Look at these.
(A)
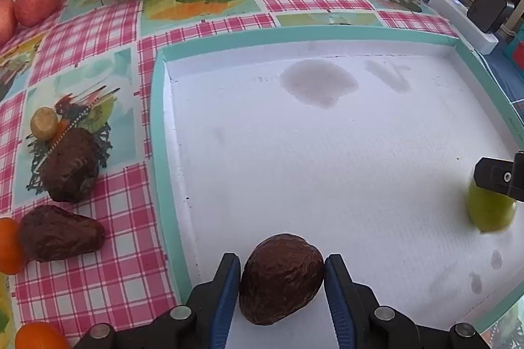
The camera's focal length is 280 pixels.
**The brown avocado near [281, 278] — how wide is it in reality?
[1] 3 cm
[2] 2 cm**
[1] 3 cm

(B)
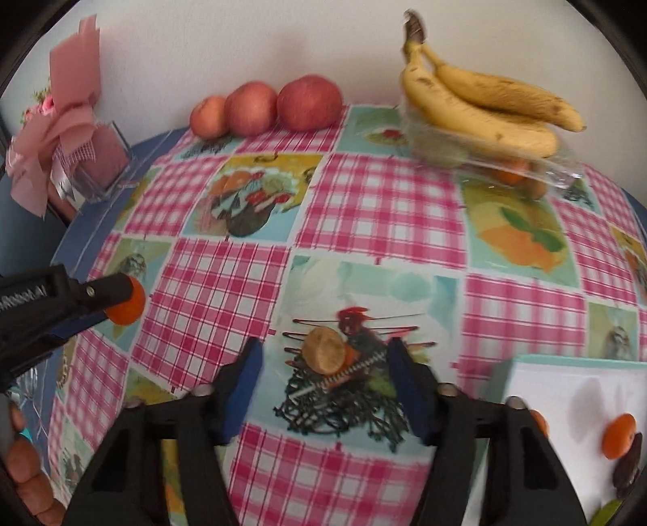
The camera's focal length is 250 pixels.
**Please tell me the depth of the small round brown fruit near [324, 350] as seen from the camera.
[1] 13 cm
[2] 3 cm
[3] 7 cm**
[1] 13 cm

